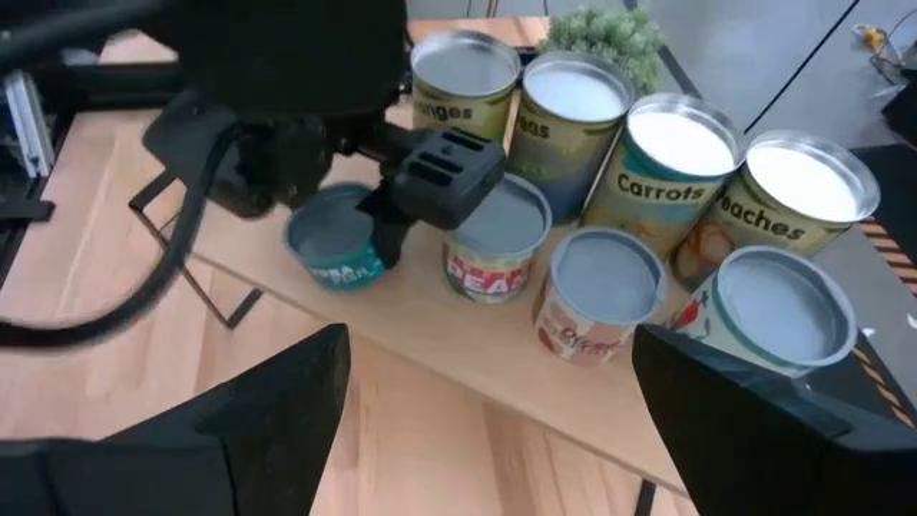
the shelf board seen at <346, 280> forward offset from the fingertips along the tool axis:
7 inches
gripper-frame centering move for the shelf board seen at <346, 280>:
3 inches left, 2 inches down
